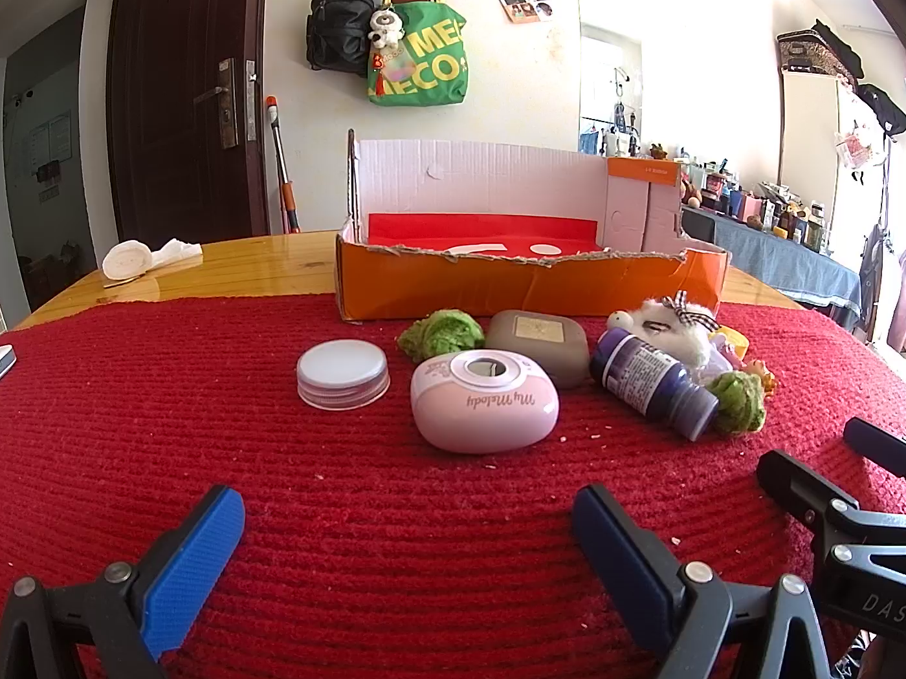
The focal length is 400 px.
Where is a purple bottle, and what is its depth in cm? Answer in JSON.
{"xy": [645, 377], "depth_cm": 13.5}
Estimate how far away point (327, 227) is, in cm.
134.8
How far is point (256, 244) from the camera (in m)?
0.438
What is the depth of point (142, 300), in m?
0.274
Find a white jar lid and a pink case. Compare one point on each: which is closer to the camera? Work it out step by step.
White jar lid: at (340, 374), depth ≈ 15.5 cm
Pink case: at (465, 409), depth ≈ 12.0 cm
Comparison: 12.0 < 15.5
Closer to the camera: pink case
